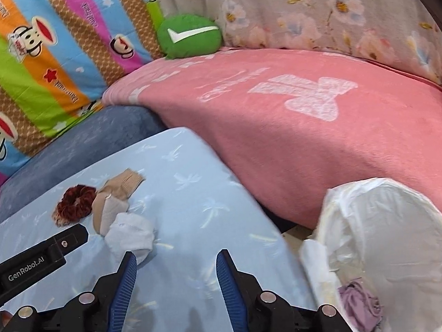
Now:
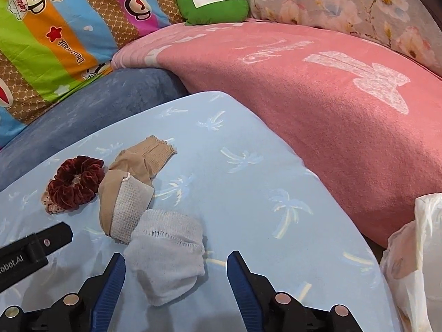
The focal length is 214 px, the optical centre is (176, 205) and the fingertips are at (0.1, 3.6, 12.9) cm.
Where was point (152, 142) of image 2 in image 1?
[128, 173]
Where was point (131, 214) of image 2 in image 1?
[111, 220]
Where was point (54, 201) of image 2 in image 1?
[62, 216]
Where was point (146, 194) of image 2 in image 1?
[122, 208]
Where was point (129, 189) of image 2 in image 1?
[110, 204]
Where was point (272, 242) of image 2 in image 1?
[199, 231]
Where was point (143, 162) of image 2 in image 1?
[120, 187]
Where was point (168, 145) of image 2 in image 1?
[139, 175]
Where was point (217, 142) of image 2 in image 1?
[172, 169]
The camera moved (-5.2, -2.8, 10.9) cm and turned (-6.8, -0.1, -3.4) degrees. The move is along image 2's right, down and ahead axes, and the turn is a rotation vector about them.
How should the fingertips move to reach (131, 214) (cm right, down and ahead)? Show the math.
Same point in image 1: (111, 220)
Lens distortion: small
Corrected for the turn = (111, 220) rotated by (6.8, 0.1, 3.4) degrees = (111, 191)
Disparity in y = 191 − 214 = -23 px
Pixels from centre = 191 − 205 = -14 px
Depth = (focal length × move down − pixels from centre × move ahead) ÷ disparity = (214 × (-2.8) − (-14) × 10.9) ÷ (-23) = (-599.2 − (-152.6)) ÷ (-23) = -446.6 ÷ (-23) = 19.4 cm
Right of the camera = (x − centre x) × depth ÷ focal length = (131 − 176) × 19.4 ÷ 214 = -4.1 cm
Down from the camera = (y − centre y) × depth ÷ focal length = (214 − 205) × 19.4 ÷ 214 = 0.8 cm
From the fingertips = (right, down, depth) − fingertips = (-4.1, 0.8, 19.4) − (0.1, 3.6, 12.9) = (-4.2, -2.8, 6.5) cm
Between the fingers? no
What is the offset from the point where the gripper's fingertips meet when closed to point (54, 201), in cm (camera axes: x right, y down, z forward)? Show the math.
Same point in image 1: (62, 216)
Lens distortion: too large to triangulate
Depth ≈ 23.8 cm
Right of the camera ≈ -15.3 cm
Down from the camera ≈ -0.6 cm
From the fingertips = (right, down, depth) − fingertips = (-15.3, -0.6, 23.8) − (0.1, 3.6, 12.9) = (-15.4, -4.2, 10.9) cm
Between the fingers? no
